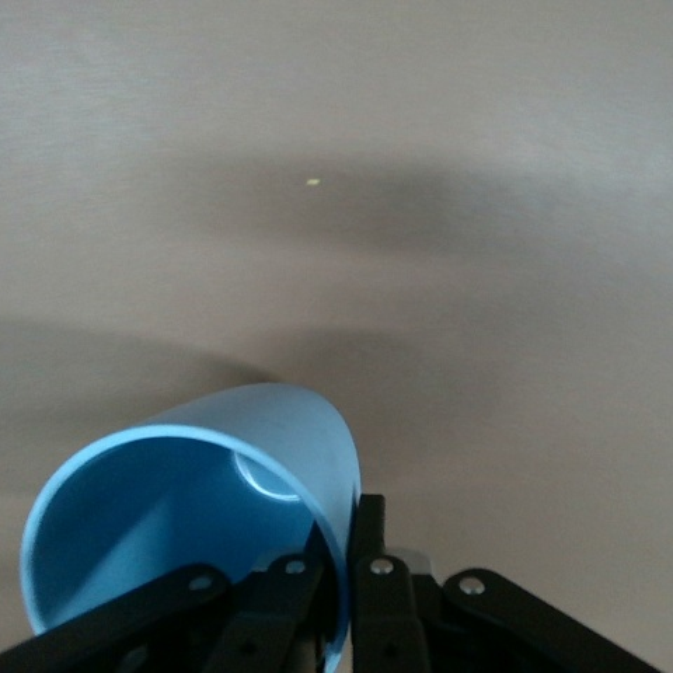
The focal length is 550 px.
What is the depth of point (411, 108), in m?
0.216
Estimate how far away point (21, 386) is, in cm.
21.2
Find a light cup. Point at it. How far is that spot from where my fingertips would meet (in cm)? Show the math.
Where the fingertips would meet: at (351, 548), depth ~ 16.4 cm
Light cup: at (173, 520), depth ~ 18.8 cm
Ahead = object depth - fingertip depth = 18.8 - 16.4 = 2.4 cm
Right of the fingertips ~ -6.4 cm
Down from the fingertips ~ 0.0 cm
Straight-line distance = sqrt(ahead**2 + right**2 + down**2) = sqrt(2.4**2 + (-6.4)**2 + 0.0**2) = 6.8 cm
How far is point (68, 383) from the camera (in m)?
0.217
